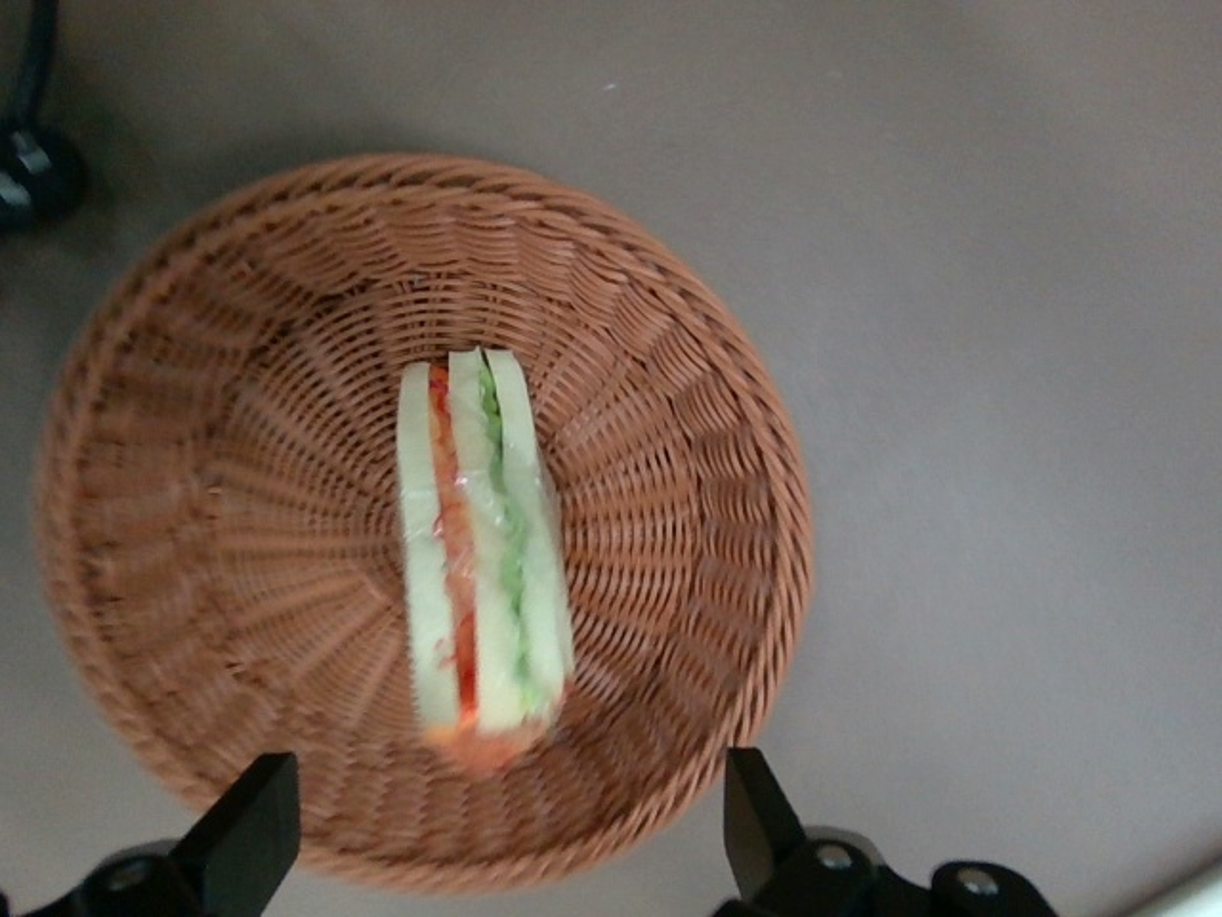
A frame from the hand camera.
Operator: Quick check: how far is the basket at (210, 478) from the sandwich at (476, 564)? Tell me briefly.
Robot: The basket and the sandwich are 0.144 metres apart.
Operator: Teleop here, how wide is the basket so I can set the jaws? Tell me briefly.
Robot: The basket has a width of 0.279 metres.
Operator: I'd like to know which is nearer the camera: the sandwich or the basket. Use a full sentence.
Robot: Between the sandwich and the basket, the one that comes first in depth is the sandwich.
